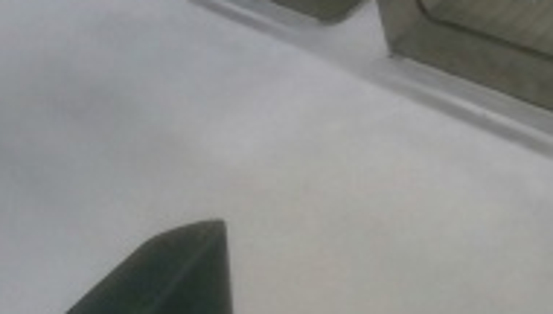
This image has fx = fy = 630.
From where the picture was taken, the point at (213, 280) is about 8.8 centimetres away.
From where the picture was taken, the point at (504, 181) is about 25.0 centimetres away.
From where the picture was taken, the point at (280, 91) is about 34.0 centimetres away.
From where the picture was taken, the point at (173, 39) is about 41.0 centimetres away.
From where the picture was taken, the point at (126, 289) is about 7.9 centimetres away.
From where the picture was taken, the point at (129, 298) is about 7.7 centimetres away.
The estimated depth of the point at (91, 36) from the camera is 44.2 centimetres.
The segment joining the point at (126, 289) and the point at (213, 280) has a length of 1.3 centimetres.
